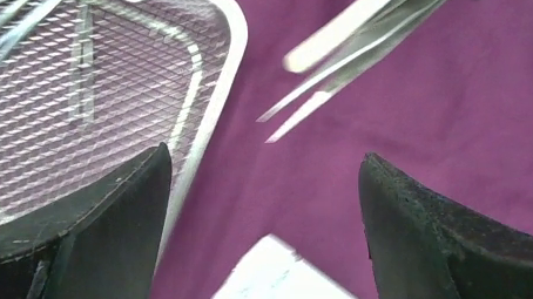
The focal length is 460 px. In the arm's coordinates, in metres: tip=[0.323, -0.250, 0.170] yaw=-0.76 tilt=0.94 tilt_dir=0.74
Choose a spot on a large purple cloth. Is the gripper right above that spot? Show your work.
Large purple cloth: pixel (512, 104)
Going straight down, the gripper lands at: (243, 149)
Error right in the picture ≈ 0.183 m
Error up in the picture ≈ 0.031 m
Picture right, in the arm's axes = (cos(yaw), sin(yaw)) = (cos(-0.76), sin(-0.76)) = (0.725, -0.689)
Picture up, in the arm's axes = (-sin(yaw), cos(yaw)) = (0.689, 0.725)
Move = error right × picture right + error up × picture up = 0.183 × (0.725, -0.689) + 0.031 × (0.689, 0.725) = (0.154, -0.104) m
Target = tip + move = (0.323, -0.250) + (0.154, -0.104) = (0.477, -0.354) m
Length of the move = √(0.154² + (-0.104)²) = 0.186 m
Lined up (within 0.02 m)? 0.186 ≥ 0.02, so no
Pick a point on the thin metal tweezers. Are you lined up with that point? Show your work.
Thin metal tweezers: pixel (378, 20)
Going straight down, the gripper lands at: (243, 149)
Error right in the picture ≈ 0.043 m
Error up in the picture ≈ 0.051 m
Picture right, in the arm's axes = (cos(yaw), sin(yaw)) = (cos(-0.76), sin(-0.76)) = (0.725, -0.689)
Picture up, in the arm's axes = (-sin(yaw), cos(yaw)) = (0.689, 0.725)
Move = error right × picture right + error up × picture up = 0.043 × (0.725, -0.689) + 0.051 × (0.689, 0.725) = (0.066, 0.007) m
Target = tip + move = (0.323, -0.250) + (0.066, 0.007) = (0.389, -0.243) m
Length of the move = √(0.066² + 0.007²) = 0.066 m
Lined up (within 0.02 m)? 0.066 ≥ 0.02, so no
